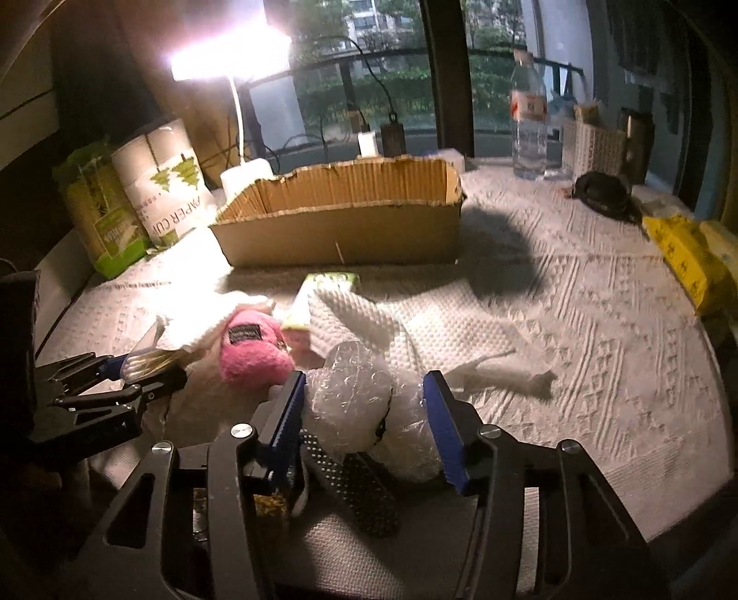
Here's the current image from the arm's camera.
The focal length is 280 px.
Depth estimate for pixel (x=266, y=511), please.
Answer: 10.0 centimeters
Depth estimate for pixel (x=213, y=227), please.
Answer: 26.6 centimeters
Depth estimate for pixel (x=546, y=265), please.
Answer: 23.5 centimeters
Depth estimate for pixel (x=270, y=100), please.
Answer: 49.7 centimeters
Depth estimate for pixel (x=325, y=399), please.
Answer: 11.7 centimeters
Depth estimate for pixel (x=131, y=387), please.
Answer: 13.7 centimeters
